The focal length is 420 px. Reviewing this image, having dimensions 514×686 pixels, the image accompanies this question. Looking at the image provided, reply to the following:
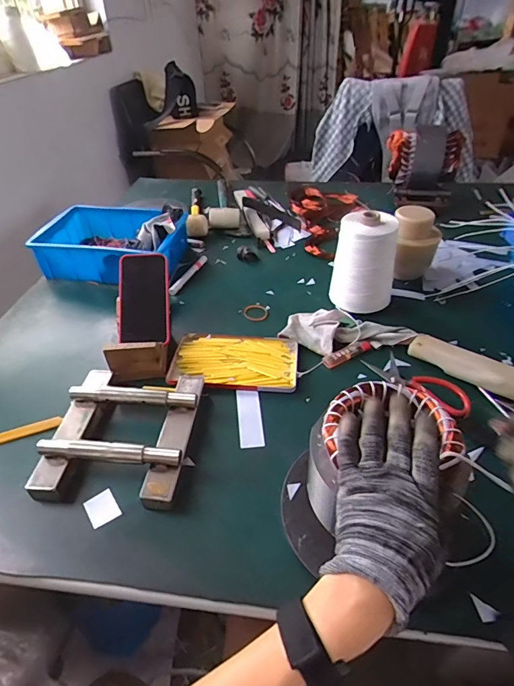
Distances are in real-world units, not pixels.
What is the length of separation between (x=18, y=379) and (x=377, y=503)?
568mm

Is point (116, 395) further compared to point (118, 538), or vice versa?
point (116, 395)

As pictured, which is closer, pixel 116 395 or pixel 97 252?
pixel 116 395

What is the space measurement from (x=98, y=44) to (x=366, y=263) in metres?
1.52

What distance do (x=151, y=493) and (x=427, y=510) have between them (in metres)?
0.30

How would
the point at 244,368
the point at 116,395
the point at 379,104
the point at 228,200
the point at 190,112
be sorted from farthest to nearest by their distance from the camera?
the point at 190,112
the point at 379,104
the point at 228,200
the point at 244,368
the point at 116,395

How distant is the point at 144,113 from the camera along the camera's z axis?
1.73 meters

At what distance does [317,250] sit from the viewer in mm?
916

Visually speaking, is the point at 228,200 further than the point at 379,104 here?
No

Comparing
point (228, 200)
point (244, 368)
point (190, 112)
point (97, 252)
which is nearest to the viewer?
point (244, 368)

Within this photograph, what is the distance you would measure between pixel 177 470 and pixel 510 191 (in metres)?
0.97

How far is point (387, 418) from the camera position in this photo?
363 millimetres

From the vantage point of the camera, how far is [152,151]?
5.863ft

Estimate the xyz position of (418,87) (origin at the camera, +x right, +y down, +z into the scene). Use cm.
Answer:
(56.5, -89.2, 146.3)

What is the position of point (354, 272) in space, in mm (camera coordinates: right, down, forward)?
(171, -123, 731)

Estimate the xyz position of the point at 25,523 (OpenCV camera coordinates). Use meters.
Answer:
(-0.267, 0.209, 0.482)

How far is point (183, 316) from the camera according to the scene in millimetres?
819

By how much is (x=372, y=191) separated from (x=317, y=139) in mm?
729

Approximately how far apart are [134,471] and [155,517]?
0.07 meters

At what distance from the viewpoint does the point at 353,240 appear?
2.298 ft

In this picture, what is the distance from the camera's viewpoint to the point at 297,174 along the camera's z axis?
2275mm

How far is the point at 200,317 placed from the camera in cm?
82.1

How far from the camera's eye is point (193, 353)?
26.87 inches
